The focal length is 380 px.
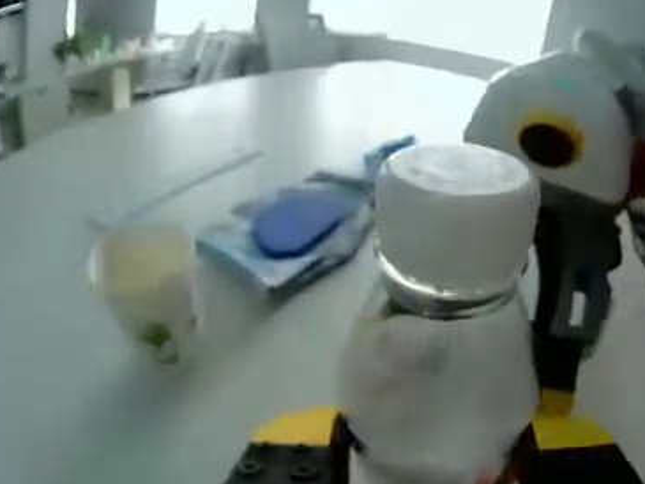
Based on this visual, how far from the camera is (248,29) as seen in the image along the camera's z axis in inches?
109.97

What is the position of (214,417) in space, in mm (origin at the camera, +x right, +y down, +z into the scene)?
(-71, 102, 204)

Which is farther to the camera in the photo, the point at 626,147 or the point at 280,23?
the point at 280,23

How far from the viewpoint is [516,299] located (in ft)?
0.24

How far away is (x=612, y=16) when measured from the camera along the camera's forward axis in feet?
4.53

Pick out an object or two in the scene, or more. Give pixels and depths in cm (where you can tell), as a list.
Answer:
- packet (301, 219): 37.2 cm
- paper cup (147, 281)
- clear water bottle (439, 370)

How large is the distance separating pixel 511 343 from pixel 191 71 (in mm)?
2823

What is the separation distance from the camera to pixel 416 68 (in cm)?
181.5

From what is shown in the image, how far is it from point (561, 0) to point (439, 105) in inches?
61.25

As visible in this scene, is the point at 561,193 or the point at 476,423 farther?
the point at 561,193

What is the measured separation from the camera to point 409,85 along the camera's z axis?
4.081ft

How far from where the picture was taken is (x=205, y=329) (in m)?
0.27

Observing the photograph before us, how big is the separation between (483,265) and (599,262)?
0.11 metres

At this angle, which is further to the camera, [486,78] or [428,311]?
[486,78]

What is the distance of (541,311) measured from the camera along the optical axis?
13.8 centimetres

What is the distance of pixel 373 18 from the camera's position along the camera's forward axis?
2.36m

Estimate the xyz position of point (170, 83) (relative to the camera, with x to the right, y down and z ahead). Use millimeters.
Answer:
(-1163, -1102, 2387)

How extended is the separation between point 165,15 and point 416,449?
4.64 meters
